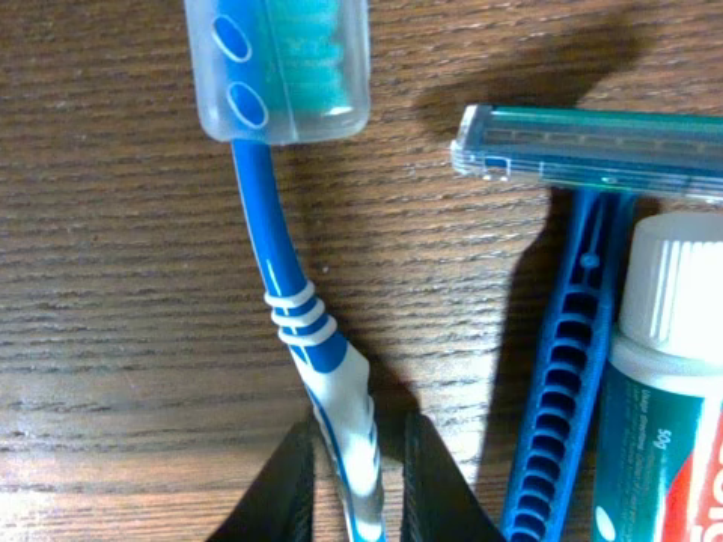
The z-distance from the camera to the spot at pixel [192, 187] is 0.08 meters.
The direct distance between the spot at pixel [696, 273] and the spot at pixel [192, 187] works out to 0.08 meters.
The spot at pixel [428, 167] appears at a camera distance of 0.08 meters.
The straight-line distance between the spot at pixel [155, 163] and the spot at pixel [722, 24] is 0.09 meters.
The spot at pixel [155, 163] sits 0.08 meters from the camera.
